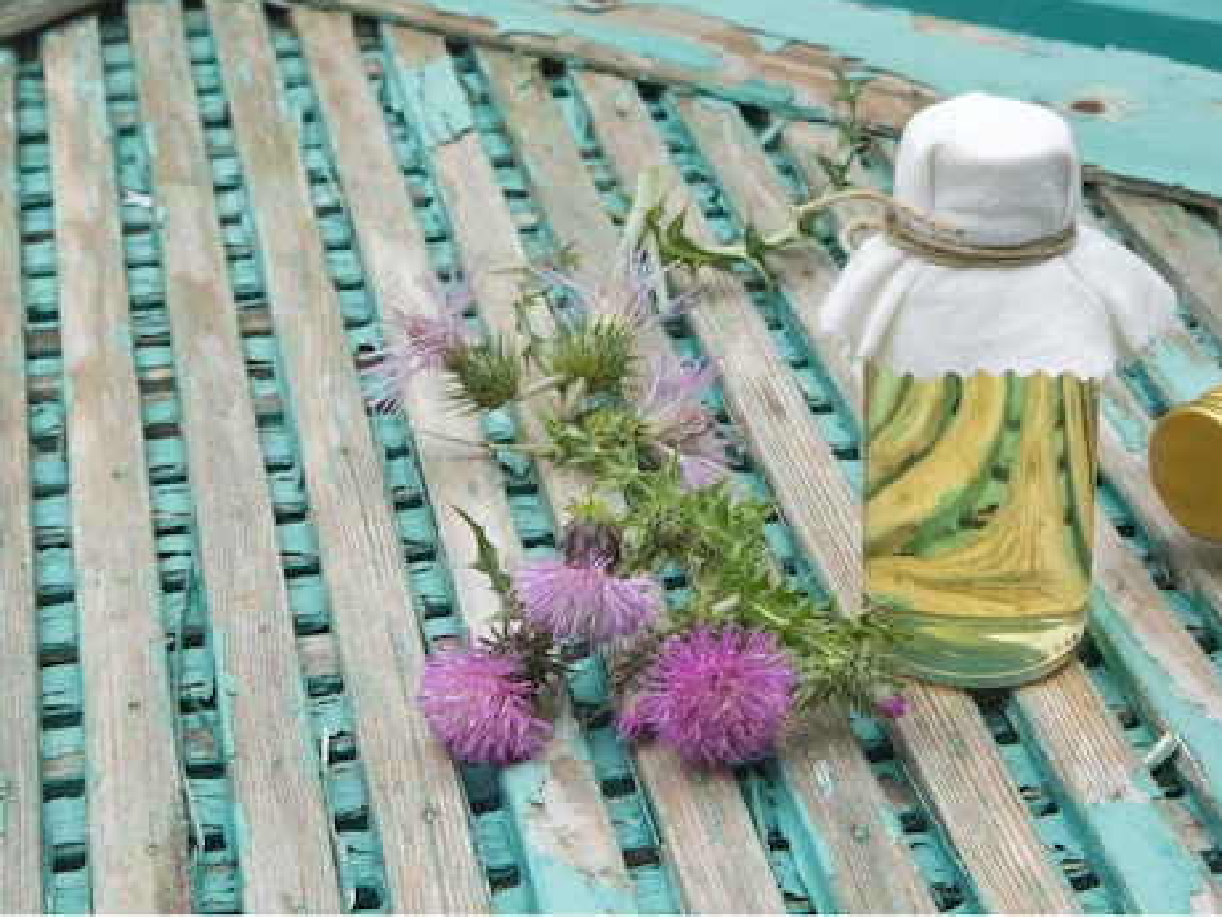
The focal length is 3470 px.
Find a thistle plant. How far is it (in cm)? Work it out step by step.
Pixel: (622, 527)
Edges: (516, 272), (734, 761)
Size in the image = sqrt((734 - 516)^2 + (761 - 272)^2) = 535 px
Actual size ≈ 14.6 cm
Distance from the camera = focal length * actual size / size in the image = 3470 * 14.6 / 535 = 94.7 cm
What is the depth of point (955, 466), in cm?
93.9
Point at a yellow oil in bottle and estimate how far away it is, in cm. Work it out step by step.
Pixel: (981, 519)
Edges: (976, 376), (984, 687)
Size in the image = sqrt((984 - 976)^2 + (687 - 376)^2) = 311 px
Actual size ≈ 8.5 cm
Distance from the camera = focal length * actual size / size in the image = 3470 * 8.5 / 311 = 94.8 cm
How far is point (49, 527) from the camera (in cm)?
102.5
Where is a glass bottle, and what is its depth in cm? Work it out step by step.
Pixel: (986, 386)
Edges: (976, 684), (997, 99)
Size in the image = sqrt((997 - 976)^2 + (684 - 99)^2) = 585 px
Actual size ≈ 15.5 cm
Distance from the camera = focal length * actual size / size in the image = 3470 * 15.5 / 585 = 91.9 cm
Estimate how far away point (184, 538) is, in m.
1.020
